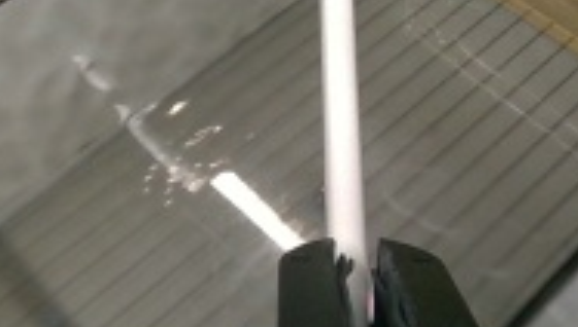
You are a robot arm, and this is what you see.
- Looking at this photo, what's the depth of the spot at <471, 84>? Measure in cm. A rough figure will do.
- Approximately 25 centimeters
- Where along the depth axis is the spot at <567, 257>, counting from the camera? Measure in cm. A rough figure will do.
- Approximately 22 centimeters
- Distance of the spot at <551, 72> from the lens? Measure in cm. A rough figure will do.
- Approximately 25 centimeters
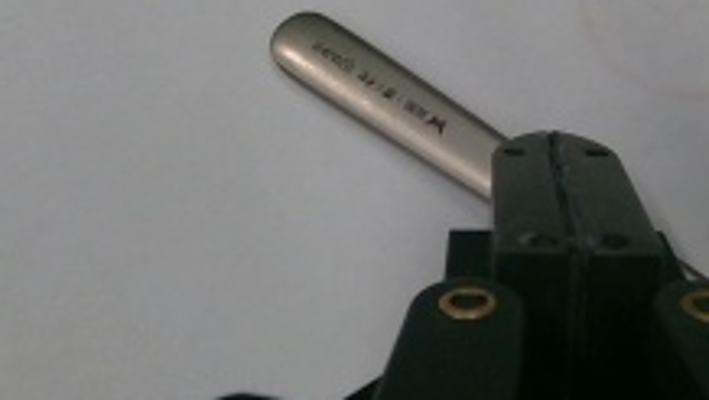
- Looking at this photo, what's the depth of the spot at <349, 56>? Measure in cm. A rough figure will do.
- Approximately 13 centimeters
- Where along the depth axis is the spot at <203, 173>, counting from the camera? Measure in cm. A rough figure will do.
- Approximately 13 centimeters
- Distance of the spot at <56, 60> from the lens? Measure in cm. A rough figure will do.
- Approximately 15 centimeters
